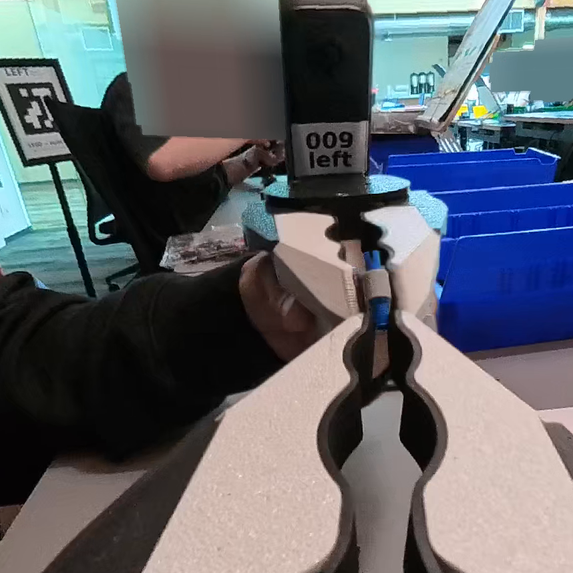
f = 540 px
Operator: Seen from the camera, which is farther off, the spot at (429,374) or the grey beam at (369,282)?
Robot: the grey beam at (369,282)
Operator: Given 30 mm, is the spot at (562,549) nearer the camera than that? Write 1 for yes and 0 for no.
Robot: 0
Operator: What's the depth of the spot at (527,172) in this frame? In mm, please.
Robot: approx. 867 mm
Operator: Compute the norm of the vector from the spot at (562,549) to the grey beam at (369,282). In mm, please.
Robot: approx. 105 mm
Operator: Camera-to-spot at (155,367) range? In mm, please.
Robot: approx. 334 mm
